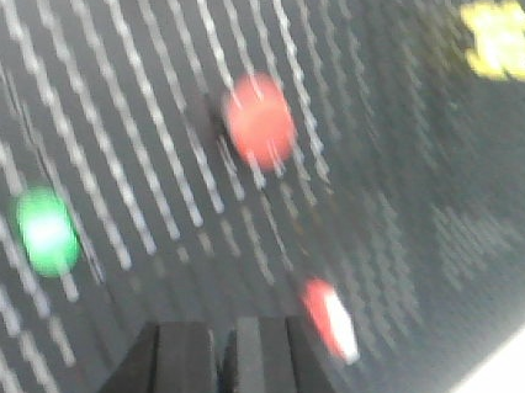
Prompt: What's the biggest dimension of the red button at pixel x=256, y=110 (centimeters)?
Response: 6.0 cm

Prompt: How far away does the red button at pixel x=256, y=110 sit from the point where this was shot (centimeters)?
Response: 32.7 cm

